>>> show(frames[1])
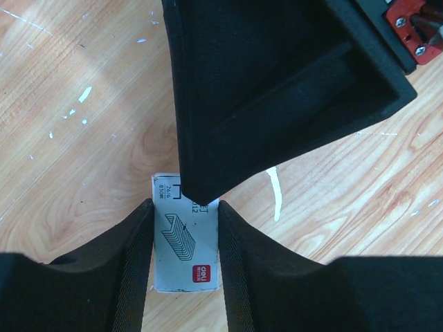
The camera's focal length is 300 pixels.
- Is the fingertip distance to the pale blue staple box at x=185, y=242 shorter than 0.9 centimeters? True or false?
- false
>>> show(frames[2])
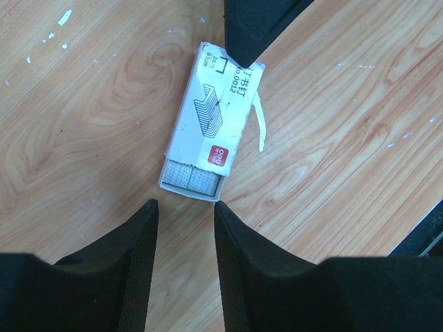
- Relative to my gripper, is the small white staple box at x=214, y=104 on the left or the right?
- Right!
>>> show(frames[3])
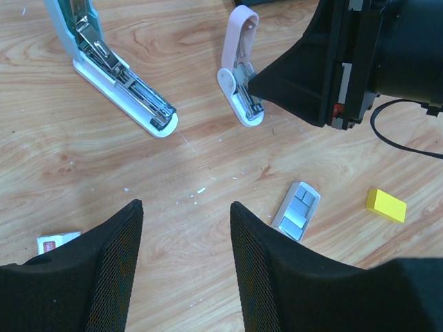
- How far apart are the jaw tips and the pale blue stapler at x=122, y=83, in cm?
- roughly 14.1 centimeters
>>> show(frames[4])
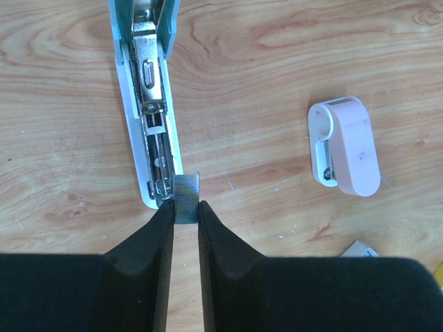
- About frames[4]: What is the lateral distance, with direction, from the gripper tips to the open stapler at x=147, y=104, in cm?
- Roughly 2.1 centimeters left for the open stapler at x=147, y=104.
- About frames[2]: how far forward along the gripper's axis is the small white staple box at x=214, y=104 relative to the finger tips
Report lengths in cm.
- 2.7 centimeters ahead.
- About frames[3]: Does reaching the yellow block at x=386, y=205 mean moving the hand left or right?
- Easy: right.
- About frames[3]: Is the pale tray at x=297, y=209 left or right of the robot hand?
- The answer is right.
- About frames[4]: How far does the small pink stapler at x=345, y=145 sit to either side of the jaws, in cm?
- 10.1 centimeters right, approximately.
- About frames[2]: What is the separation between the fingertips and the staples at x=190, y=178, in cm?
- The staples at x=190, y=178 are 1.8 centimeters away.
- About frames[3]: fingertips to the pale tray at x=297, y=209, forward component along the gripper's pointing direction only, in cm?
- 8.5 centimeters from the fingertips.
